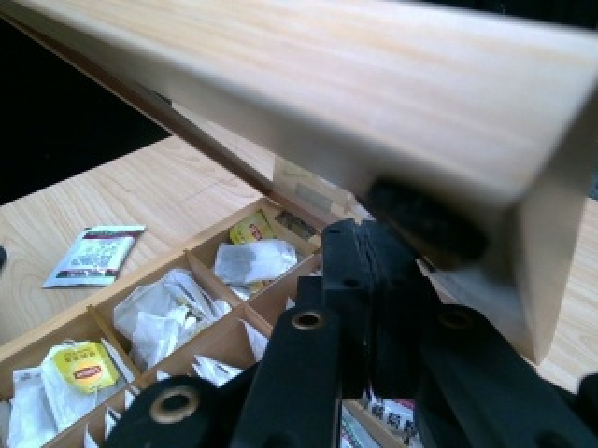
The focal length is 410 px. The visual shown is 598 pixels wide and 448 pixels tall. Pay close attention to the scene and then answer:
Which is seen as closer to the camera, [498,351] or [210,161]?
[498,351]

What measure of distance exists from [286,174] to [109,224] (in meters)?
0.24

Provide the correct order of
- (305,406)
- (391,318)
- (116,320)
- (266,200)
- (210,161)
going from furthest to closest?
(210,161) → (266,200) → (116,320) → (391,318) → (305,406)

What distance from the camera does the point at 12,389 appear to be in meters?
0.25

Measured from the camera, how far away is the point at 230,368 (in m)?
0.24

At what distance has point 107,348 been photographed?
25.7 cm

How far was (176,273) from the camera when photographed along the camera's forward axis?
283 mm

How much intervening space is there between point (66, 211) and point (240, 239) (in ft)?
0.89

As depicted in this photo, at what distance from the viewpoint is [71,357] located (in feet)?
0.80

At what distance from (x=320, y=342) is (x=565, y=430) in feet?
0.11

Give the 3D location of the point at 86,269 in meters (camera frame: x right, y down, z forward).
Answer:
(-0.198, 0.043, 0.393)

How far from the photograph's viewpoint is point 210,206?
0.46 m

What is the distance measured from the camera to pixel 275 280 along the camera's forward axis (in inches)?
10.44

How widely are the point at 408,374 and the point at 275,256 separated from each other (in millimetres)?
225

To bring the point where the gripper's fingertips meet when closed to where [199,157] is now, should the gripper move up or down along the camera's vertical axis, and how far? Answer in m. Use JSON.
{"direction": "up", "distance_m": 0.093}

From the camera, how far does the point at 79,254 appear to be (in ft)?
1.34

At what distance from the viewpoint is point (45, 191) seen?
1.676 ft

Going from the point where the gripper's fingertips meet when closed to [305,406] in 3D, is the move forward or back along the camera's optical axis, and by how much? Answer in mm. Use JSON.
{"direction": "back", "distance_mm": 59}

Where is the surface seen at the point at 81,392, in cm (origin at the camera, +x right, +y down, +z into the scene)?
(-11.9, 9.3, 22.9)

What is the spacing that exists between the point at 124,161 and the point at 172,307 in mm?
345

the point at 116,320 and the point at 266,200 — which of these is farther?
the point at 266,200

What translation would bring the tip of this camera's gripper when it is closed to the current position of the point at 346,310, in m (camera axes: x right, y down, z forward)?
(-0.007, 0.010, -0.033)

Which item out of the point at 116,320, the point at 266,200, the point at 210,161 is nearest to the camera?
the point at 116,320

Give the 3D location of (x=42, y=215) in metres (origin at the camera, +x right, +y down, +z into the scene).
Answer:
(-0.287, -0.009, 0.473)

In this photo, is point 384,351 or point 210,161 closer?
point 384,351

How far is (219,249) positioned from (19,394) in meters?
0.14

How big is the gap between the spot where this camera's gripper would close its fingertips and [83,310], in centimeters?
21.7
